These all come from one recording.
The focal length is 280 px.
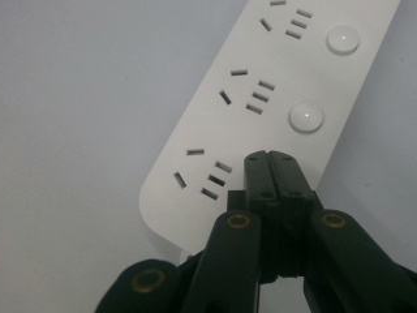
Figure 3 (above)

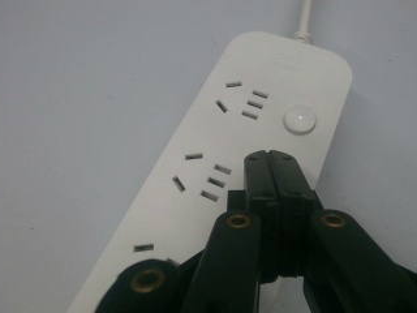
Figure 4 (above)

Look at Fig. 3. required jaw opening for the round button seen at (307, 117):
1.4 centimeters
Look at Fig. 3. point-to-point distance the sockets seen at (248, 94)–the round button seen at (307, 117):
2.8 centimeters
